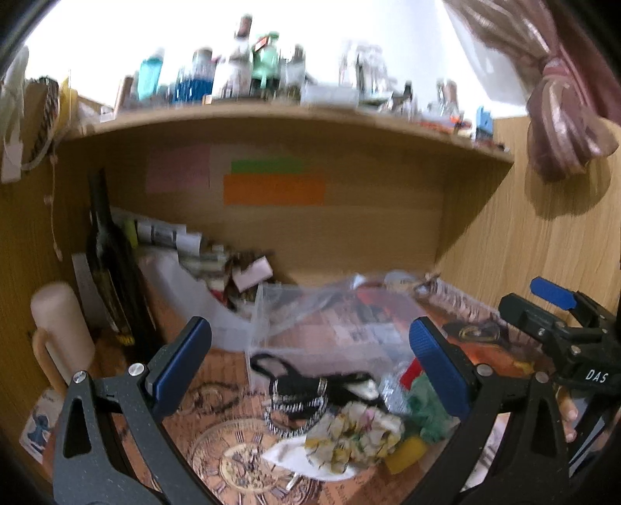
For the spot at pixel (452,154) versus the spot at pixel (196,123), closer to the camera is the spot at pixel (196,123).
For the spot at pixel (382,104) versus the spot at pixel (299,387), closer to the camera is the spot at pixel (299,387).
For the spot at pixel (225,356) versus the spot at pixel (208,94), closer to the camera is the spot at pixel (208,94).
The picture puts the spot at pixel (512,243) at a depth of 34 centimetres.
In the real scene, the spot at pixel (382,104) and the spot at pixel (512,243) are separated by 35 centimetres, point to point.
